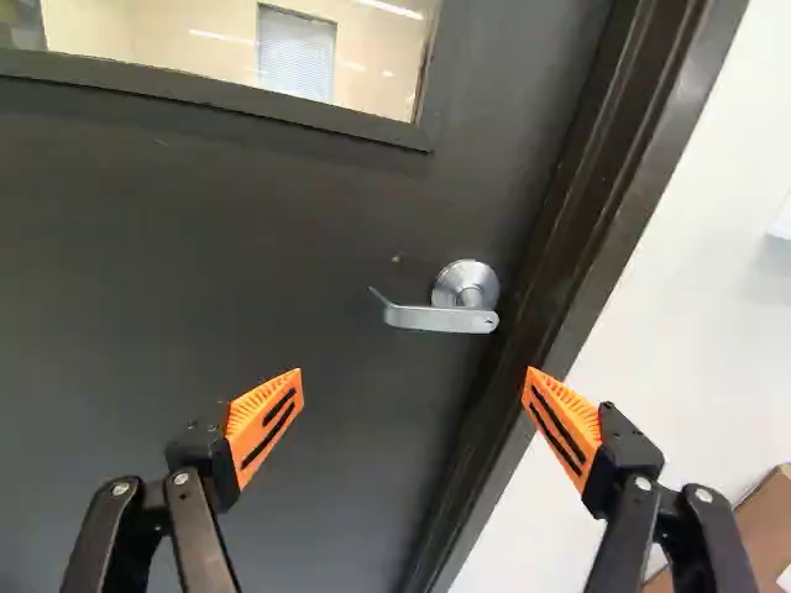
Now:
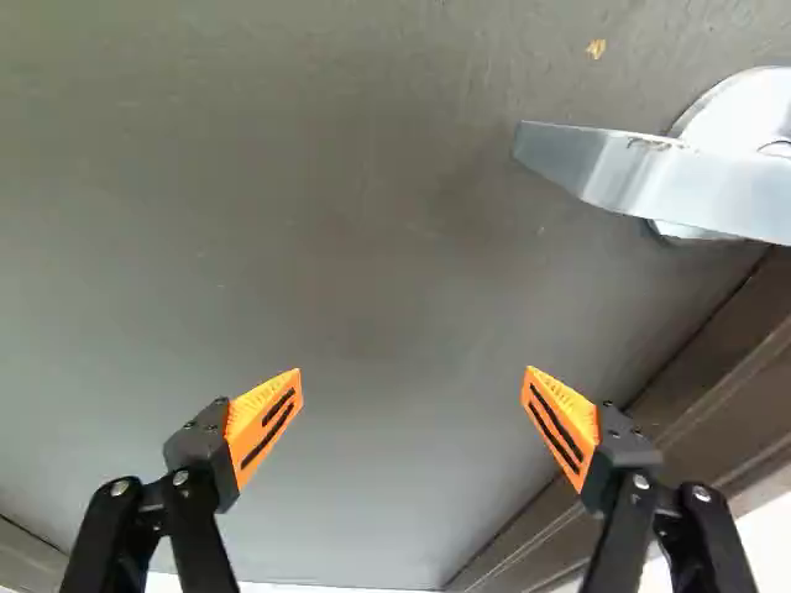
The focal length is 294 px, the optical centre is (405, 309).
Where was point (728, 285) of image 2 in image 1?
[486, 338]
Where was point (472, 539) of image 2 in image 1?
[399, 530]
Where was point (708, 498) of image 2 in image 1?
on the gripper
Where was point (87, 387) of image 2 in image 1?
[123, 423]
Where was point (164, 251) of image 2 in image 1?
[203, 337]
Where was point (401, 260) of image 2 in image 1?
[327, 335]
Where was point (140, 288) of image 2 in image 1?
[183, 357]
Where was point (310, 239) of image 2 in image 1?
[282, 328]
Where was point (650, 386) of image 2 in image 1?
[472, 392]
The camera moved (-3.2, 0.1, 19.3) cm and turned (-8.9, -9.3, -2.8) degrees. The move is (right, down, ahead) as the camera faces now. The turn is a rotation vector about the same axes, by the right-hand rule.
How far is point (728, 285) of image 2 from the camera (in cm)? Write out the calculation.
Same point in image 1: (486, 338)
Lens distortion: too large to triangulate
Estimated depth ≈ 17.6 cm
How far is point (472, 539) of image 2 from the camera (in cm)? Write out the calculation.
Same point in image 1: (399, 530)
Lens distortion: small
With the camera's turn undone = (399, 530) rotated by (8.9, 9.3, 2.8) degrees = (437, 467)
Parallax in y = 467 − 539 = -72 px
Pixels from centre = 467 − 309 = 158 px
Depth = (focal length × move down − pixels from centre × move ahead) / parallax = (294 × 0.1 − 158 × 19.3) / (-72) = (29.4 − 3049.4) / (-72) = -3020 / (-72) = 41.9 cm
